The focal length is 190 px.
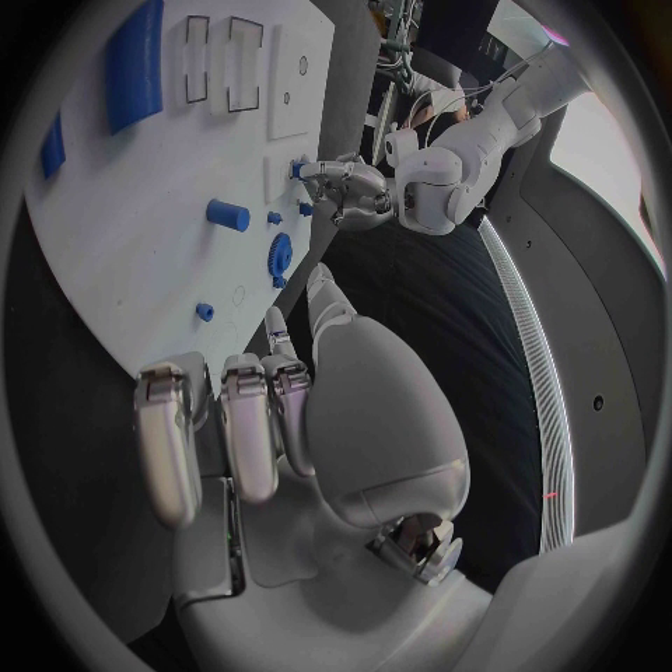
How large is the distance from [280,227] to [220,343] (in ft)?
0.538

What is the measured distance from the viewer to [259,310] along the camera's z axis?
0.946 ft

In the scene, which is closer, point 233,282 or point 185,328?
point 185,328

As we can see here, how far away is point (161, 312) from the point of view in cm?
10.8

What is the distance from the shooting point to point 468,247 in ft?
5.769

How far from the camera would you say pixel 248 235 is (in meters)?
0.197

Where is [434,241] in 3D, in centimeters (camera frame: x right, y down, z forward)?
(96.4, -70.6, 150.7)

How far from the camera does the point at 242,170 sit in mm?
144

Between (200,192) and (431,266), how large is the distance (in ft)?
4.847

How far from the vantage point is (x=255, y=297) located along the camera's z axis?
0.264 meters

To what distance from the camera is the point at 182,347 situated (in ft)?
0.456

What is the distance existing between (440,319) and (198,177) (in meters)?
1.152

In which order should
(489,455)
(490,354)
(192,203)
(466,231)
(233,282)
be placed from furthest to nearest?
(466,231) → (490,354) → (489,455) → (233,282) → (192,203)

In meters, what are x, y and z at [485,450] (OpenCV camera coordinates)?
(0.745, 0.441, 0.661)

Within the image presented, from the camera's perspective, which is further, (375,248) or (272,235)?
(375,248)

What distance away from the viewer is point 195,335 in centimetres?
15.2

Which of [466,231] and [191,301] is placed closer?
[191,301]

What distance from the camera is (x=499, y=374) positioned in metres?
0.877

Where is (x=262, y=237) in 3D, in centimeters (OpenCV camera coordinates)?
(-9.2, -10.6, 22.9)

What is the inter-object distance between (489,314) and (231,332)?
164.4cm

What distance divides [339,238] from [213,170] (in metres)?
1.166

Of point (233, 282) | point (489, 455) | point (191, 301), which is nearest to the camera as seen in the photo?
point (191, 301)

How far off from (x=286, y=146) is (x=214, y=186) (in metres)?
0.126
